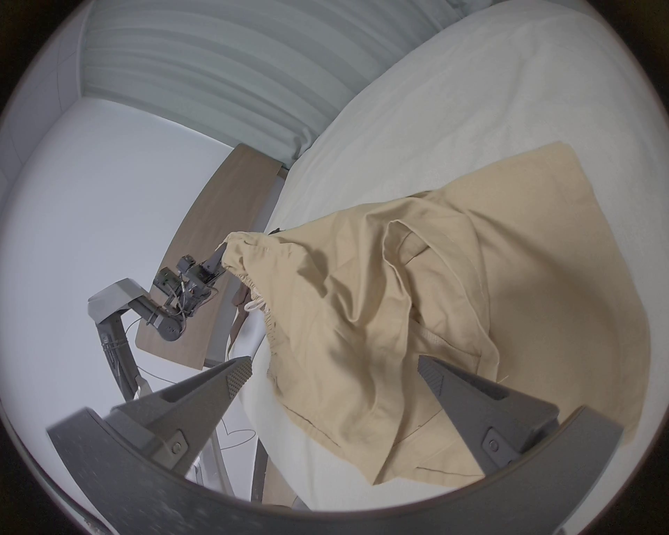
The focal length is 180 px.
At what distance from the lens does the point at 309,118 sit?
3.167 ft

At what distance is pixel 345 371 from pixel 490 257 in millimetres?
134

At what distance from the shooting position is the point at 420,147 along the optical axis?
0.213 meters

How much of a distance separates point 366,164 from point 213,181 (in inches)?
45.19

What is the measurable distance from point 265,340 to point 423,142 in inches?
20.43

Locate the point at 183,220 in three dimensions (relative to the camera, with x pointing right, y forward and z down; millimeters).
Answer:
(-880, 854, -279)

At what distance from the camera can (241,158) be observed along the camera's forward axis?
44.10 inches

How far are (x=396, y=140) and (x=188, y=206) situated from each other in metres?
1.232

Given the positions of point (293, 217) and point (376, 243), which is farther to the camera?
point (293, 217)

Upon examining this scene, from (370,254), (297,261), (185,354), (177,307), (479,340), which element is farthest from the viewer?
(185,354)

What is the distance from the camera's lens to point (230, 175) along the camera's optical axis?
1.061 m

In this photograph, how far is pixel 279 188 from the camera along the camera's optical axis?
1.277 metres

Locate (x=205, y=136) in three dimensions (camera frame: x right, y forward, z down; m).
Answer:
(-1.002, 1.029, -1.033)

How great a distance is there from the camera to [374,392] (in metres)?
0.116

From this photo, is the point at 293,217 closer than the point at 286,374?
No

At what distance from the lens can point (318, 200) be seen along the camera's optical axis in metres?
0.473

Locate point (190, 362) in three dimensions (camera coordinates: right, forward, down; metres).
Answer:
(-0.743, 0.715, 0.485)

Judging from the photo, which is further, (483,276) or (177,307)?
(177,307)

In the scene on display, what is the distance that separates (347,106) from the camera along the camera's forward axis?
2.660 feet

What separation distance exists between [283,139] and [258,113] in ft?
0.845

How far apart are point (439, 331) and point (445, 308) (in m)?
0.019

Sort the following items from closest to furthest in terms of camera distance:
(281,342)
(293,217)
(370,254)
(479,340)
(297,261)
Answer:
(479,340)
(370,254)
(297,261)
(281,342)
(293,217)

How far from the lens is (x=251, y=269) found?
10.64 inches
